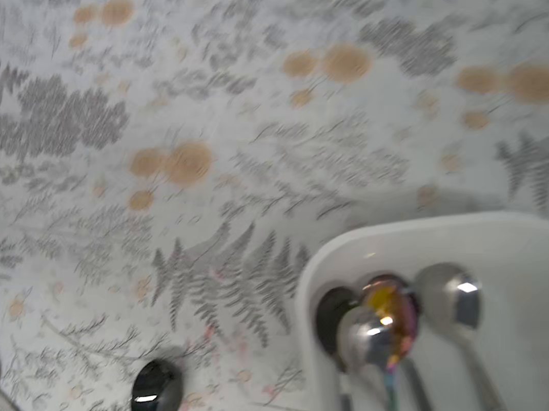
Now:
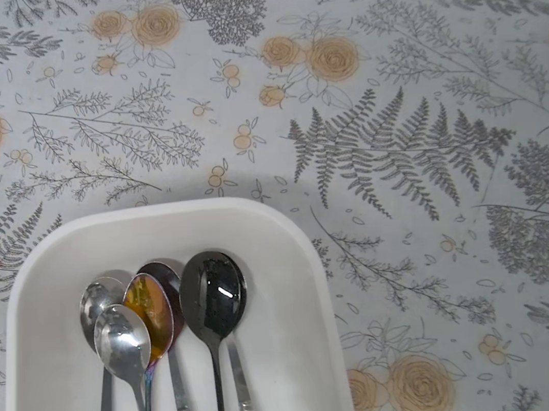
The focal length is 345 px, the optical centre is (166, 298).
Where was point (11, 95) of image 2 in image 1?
[214, 128]
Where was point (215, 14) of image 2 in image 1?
[403, 50]
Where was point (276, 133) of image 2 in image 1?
[484, 154]
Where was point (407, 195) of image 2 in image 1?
out of view
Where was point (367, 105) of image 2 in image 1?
out of view
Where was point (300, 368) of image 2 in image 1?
out of view
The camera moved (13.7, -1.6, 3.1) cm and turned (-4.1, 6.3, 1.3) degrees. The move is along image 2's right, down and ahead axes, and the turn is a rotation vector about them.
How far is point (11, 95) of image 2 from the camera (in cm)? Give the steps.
Match in image 1: (214, 128)
Lens distortion: small, but non-square pixels can throw off triangulation
Depth by eye ≈ 28.7 cm
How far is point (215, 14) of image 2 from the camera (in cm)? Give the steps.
Match in image 1: (403, 50)
Lens distortion: small, but non-square pixels can throw off triangulation
Depth by eye ≈ 28.7 cm
